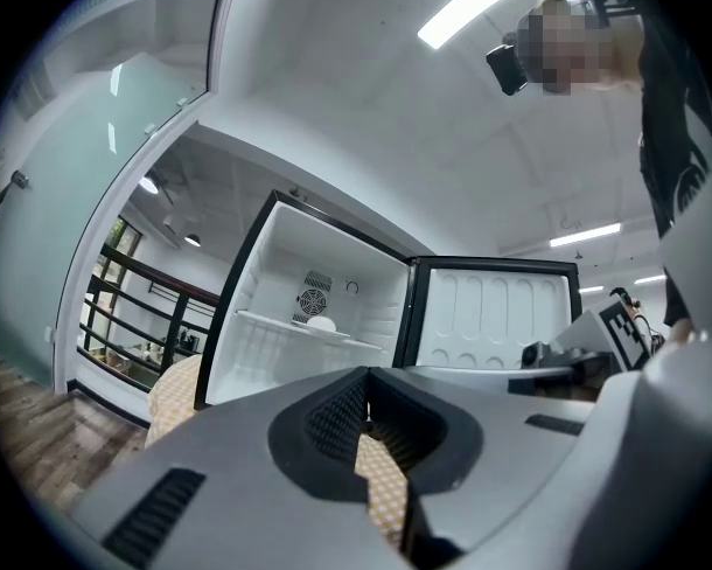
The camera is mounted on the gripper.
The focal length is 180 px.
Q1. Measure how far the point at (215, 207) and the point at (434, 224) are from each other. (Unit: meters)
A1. 4.16

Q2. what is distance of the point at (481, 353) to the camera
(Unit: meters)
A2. 0.31

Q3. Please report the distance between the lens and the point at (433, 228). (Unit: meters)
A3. 2.13

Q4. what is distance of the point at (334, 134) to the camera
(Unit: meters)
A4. 1.57

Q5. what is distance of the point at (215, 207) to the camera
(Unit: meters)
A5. 2.98

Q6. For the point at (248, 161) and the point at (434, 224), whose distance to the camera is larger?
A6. point at (434, 224)

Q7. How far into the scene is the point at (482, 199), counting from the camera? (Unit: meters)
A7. 2.54

